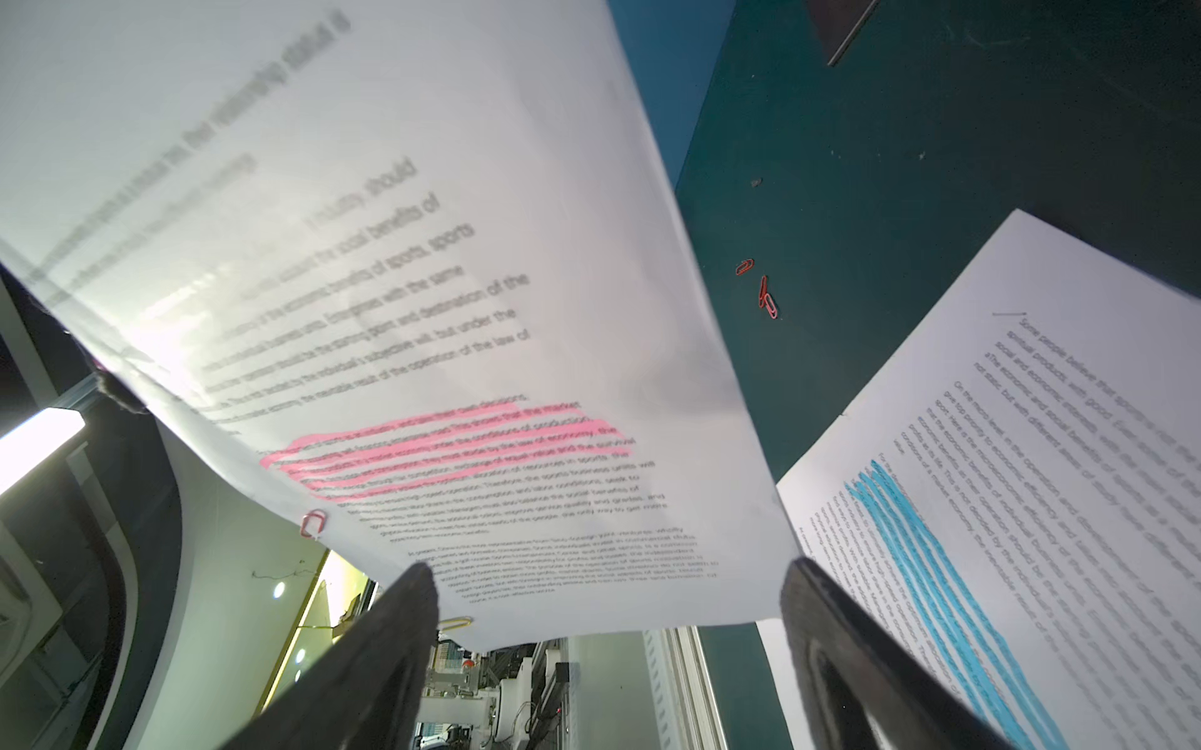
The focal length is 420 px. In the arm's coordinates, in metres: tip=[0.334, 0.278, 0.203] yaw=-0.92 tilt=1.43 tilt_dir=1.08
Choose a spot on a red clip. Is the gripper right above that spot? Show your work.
Red clip: pixel (312, 524)
Spot straight below the gripper: (1151, 631)
Error right in the picture ≈ -0.122 m
Error up in the picture ≈ 0.038 m
Picture right, in the arm's axes = (cos(yaw), sin(yaw)) = (cos(-0.92), sin(-0.92)) = (0.606, -0.796)
Picture up, in the arm's axes = (-sin(yaw), cos(yaw)) = (0.796, 0.606)
Move = error right × picture right + error up × picture up = -0.122 × (0.606, -0.796) + 0.038 × (0.796, 0.606) = (-0.044, 0.120) m
Target = tip + move = (0.334, 0.278) + (-0.044, 0.120) = (0.290, 0.398) m
Length of the move = √((-0.044)² + 0.120²) = 0.128 m
Lined up (within 0.02 m)? 0.128 ≥ 0.02, so no
